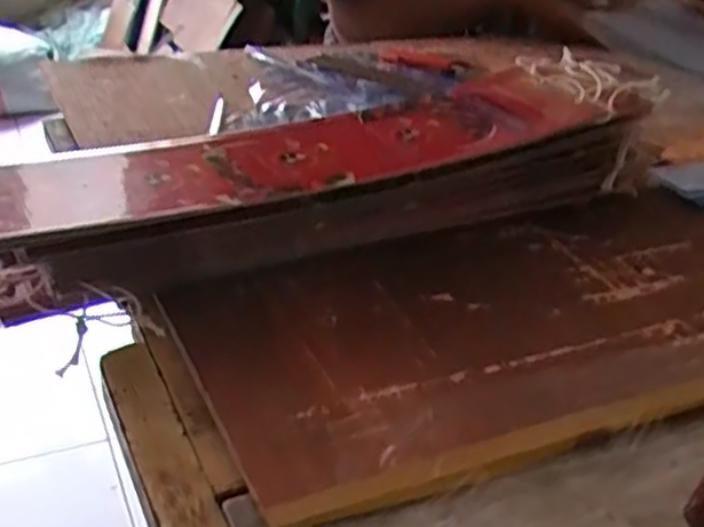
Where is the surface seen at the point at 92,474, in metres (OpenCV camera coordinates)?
(-0.535, 0.436, 1.597)

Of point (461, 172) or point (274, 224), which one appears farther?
point (461, 172)

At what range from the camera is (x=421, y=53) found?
118.1 centimetres

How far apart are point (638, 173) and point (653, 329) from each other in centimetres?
26.3

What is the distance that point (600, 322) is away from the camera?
62.0 centimetres

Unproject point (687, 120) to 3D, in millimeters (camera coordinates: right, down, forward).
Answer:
(407, -173, 1008)

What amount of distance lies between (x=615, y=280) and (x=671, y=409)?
15.1 centimetres

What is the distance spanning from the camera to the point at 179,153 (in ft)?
1.97

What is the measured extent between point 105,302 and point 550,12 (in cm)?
136.1

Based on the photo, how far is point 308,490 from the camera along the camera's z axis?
43.9cm

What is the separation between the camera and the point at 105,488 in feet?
5.30

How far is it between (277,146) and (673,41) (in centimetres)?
103.7

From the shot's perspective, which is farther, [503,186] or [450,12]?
[450,12]

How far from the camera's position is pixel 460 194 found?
2.264 feet

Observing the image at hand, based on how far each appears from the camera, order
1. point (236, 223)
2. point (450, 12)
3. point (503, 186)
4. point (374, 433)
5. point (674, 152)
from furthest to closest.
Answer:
1. point (450, 12)
2. point (674, 152)
3. point (503, 186)
4. point (236, 223)
5. point (374, 433)

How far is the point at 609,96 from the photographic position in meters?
0.74

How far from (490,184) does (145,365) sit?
33.8cm

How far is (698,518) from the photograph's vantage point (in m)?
0.38

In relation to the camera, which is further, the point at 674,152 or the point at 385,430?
the point at 674,152

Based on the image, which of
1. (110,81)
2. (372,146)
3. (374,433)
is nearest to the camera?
(374,433)

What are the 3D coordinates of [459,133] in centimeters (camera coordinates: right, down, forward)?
(8.9, -10.9, 67.9)

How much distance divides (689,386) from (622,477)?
0.356ft

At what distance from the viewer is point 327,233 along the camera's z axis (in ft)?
2.05
